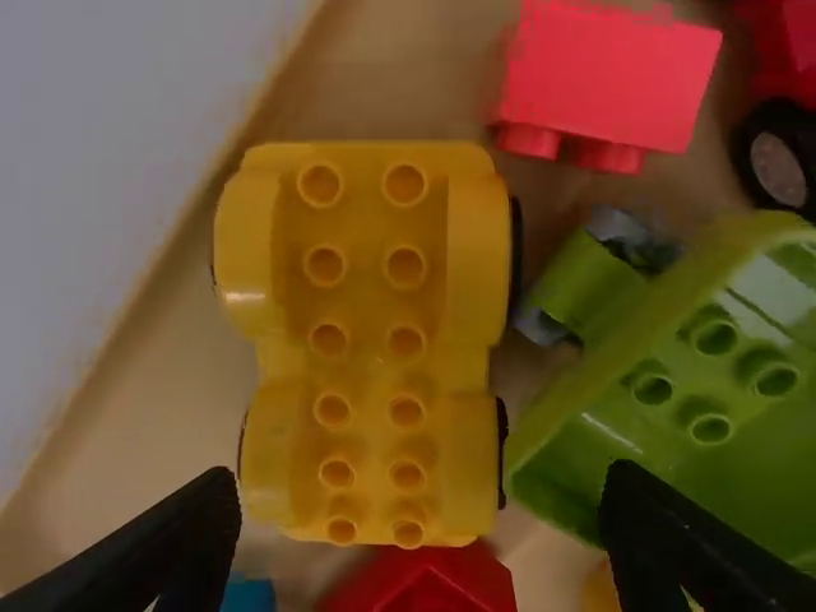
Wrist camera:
Question: How much distance separates the camera from the open green plastic tub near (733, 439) in centimetres?
Answer: 9.9 centimetres or so.

Question: Relative to my fingertips, how far to the side is the open green plastic tub in centimetres?
Answer: Looks like 6.3 centimetres right.

Question: gripper-frame offset to the red block in centimetres?
Answer: About 0.4 centimetres right, 4.9 centimetres down and 1.5 centimetres forward.

